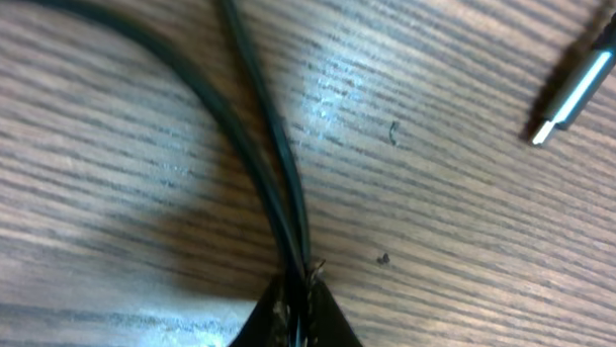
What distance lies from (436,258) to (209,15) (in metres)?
0.096

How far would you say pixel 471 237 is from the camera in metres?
0.106

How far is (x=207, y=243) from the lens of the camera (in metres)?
0.091

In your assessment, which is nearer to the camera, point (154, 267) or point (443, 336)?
point (154, 267)

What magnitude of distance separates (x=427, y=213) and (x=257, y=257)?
0.053 m

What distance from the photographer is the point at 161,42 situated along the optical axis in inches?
3.14

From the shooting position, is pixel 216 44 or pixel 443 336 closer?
pixel 216 44

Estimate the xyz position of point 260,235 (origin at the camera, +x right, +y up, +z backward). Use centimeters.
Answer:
(-1.4, -1.8, -9.3)

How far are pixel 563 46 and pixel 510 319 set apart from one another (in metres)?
0.091

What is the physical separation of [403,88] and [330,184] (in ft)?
0.111

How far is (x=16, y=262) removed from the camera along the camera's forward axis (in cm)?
8.3

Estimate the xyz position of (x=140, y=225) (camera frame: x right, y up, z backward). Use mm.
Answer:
(-45, -14, -87)

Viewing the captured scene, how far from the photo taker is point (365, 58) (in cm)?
8.9

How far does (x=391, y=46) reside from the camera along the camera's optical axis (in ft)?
0.294

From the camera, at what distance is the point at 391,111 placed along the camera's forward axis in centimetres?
9.3

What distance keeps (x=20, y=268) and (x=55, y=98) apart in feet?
0.150

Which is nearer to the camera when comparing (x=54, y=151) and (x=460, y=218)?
(x=54, y=151)

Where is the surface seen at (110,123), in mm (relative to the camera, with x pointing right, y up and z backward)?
(-49, 12, -81)

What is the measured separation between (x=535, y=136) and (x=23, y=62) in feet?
0.459

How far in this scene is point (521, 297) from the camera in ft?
0.376

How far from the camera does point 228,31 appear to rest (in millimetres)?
82
